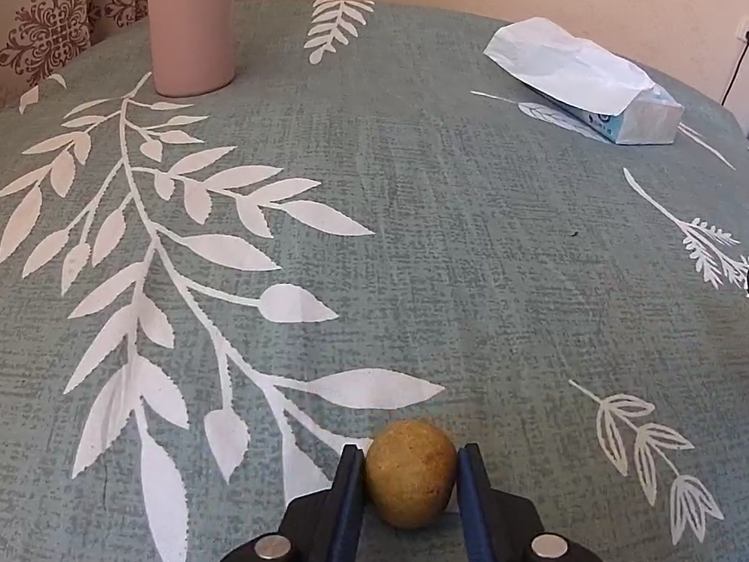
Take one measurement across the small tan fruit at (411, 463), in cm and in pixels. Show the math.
Physical span ≈ 3.0 cm
Edge pixels: (411, 419), (411, 530)
Span in the image = 530 - 419 = 111 px
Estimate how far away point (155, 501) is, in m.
0.112
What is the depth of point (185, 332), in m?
0.150
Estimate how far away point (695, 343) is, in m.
0.188
